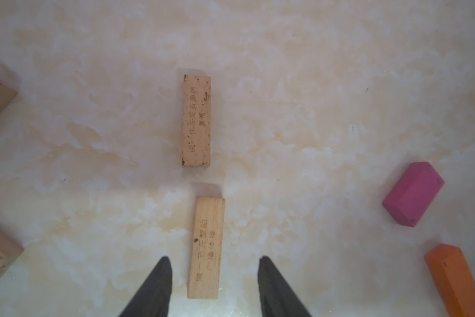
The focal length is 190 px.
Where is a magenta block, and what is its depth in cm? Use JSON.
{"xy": [412, 193], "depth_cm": 19.2}
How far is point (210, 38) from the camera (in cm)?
19.3
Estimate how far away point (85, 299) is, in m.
0.154
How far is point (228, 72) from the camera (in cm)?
19.2
